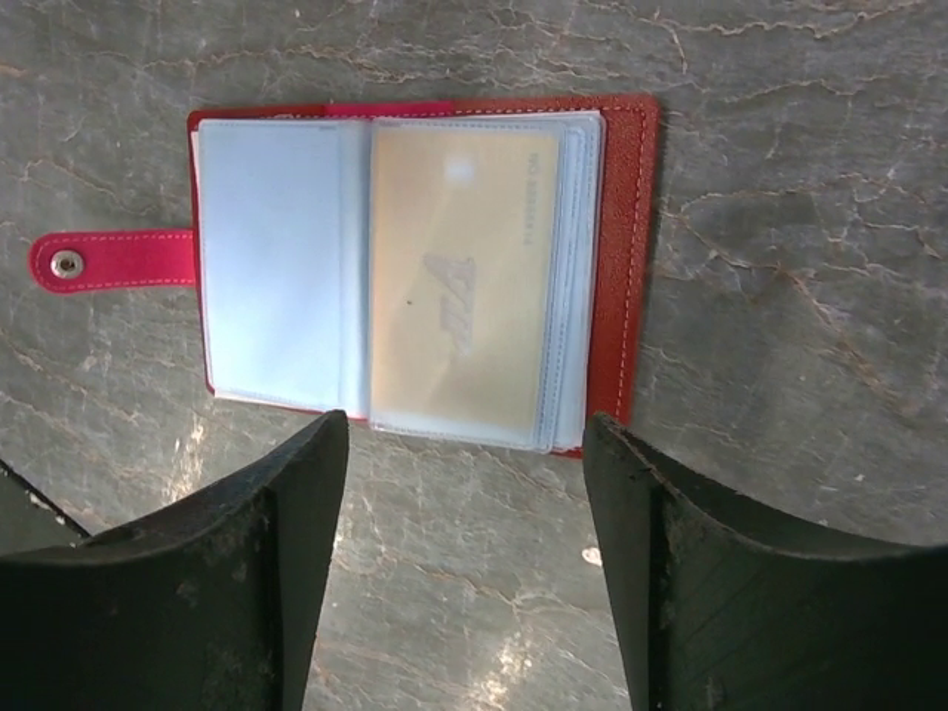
(1) What would you say the width of the beige credit card at pixel (465, 193) is?
Solution: 55 millimetres
(2) The length of the beige credit card at pixel (465, 193) is what?
Solution: 92 millimetres
(3) What depth would a depth sensor at the camera report for the beige credit card at pixel (465, 193)?
Solution: 167 millimetres
